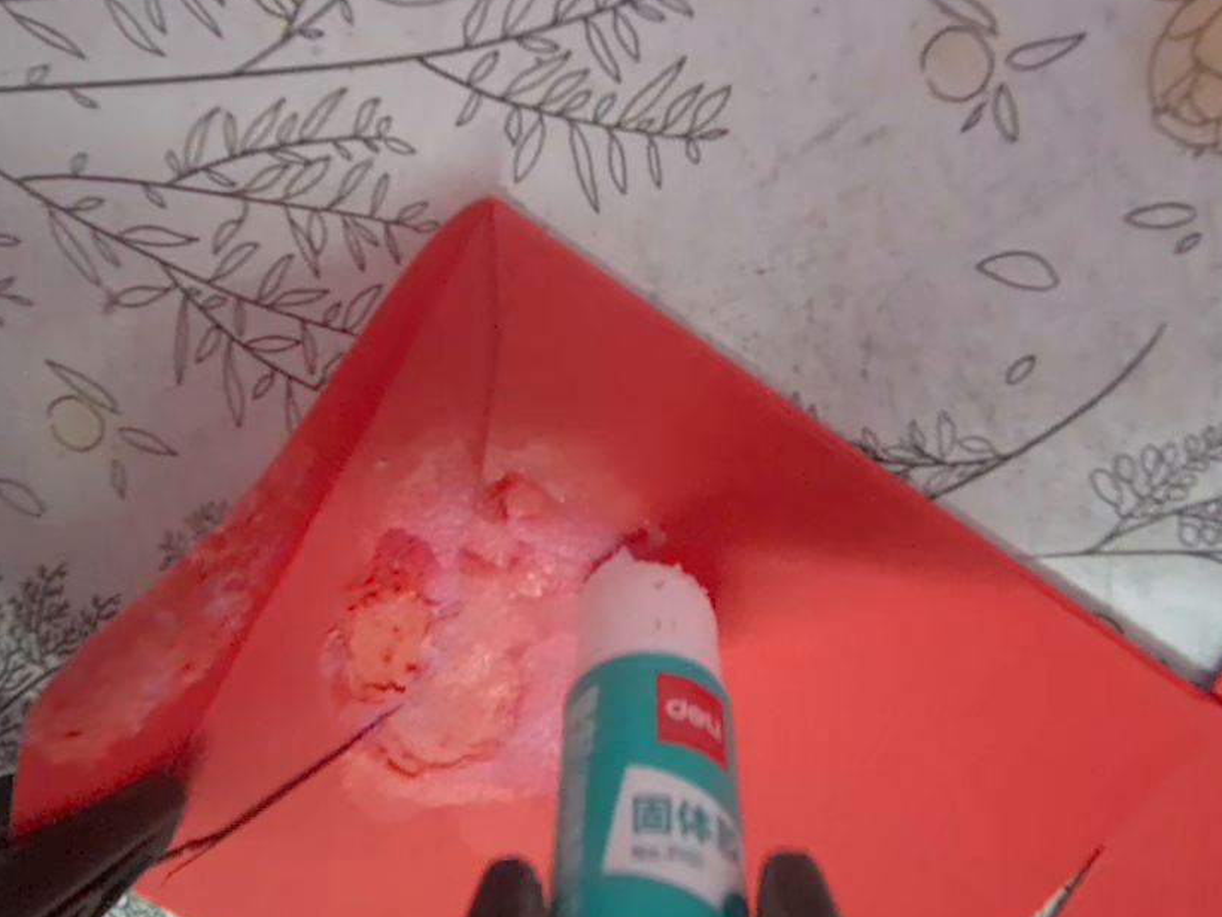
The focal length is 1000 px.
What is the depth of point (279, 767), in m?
0.131
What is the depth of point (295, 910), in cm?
13.9
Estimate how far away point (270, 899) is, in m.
0.138
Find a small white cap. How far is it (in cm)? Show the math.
Location: (647, 610)
Edge pixels: (582, 609), (713, 615)
Apparent size = √((713 − 582)² + (615 − 609)²) = 131 px
Actual size ≈ 1.4 cm
Distance from the camera = focal length × actual size / apparent size = 1000 × 1.4 / 131 = 10.7 cm
